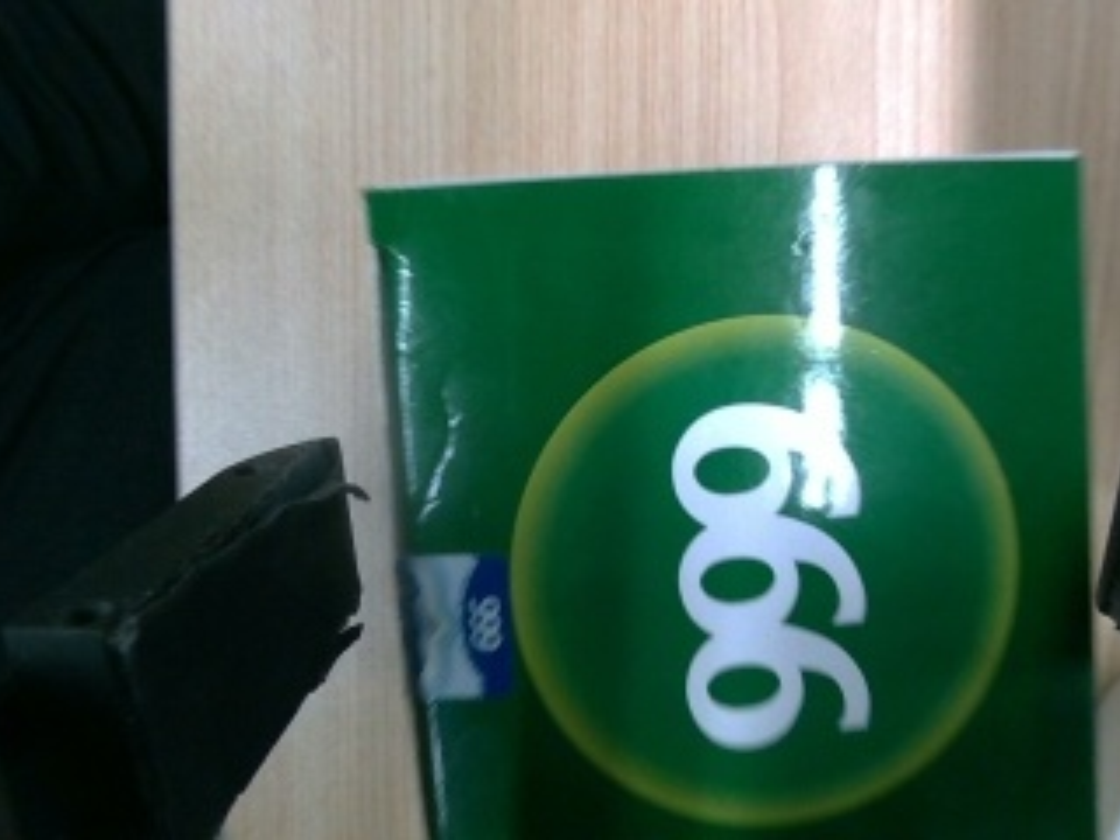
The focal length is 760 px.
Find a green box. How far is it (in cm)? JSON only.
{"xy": [624, 316], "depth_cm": 7.8}
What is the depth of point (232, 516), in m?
0.068
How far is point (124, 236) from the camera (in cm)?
28.2
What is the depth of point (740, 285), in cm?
7.8
